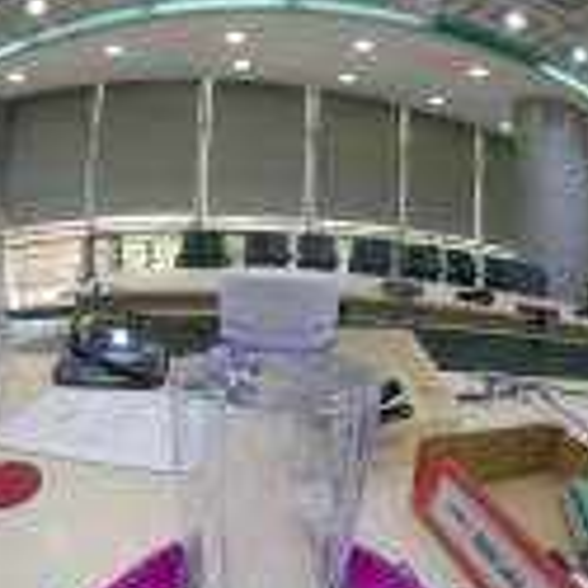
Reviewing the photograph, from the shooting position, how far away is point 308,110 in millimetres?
5121

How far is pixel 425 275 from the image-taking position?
534.9 cm

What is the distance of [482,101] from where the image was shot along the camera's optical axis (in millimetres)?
4385

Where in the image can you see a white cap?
(279, 298)

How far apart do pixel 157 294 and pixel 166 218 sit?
134.63 inches

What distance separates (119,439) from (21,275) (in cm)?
522.6

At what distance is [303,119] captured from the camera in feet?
16.831

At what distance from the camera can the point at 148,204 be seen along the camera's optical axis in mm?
4801

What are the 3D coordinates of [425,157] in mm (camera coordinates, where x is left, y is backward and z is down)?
(-1905, -5569, -2066)

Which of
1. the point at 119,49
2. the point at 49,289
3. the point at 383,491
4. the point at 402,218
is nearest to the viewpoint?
the point at 383,491

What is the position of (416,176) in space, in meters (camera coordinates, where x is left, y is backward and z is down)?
(-1.743, -5.582, -1.753)

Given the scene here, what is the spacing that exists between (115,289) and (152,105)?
12.778ft

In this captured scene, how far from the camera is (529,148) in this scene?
387.3 centimetres

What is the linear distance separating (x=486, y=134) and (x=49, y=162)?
246.79 inches

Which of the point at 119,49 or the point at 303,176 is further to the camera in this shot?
the point at 303,176

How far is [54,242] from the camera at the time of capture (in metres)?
4.539

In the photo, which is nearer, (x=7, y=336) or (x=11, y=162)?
(x=7, y=336)

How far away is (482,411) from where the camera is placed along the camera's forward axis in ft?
1.999
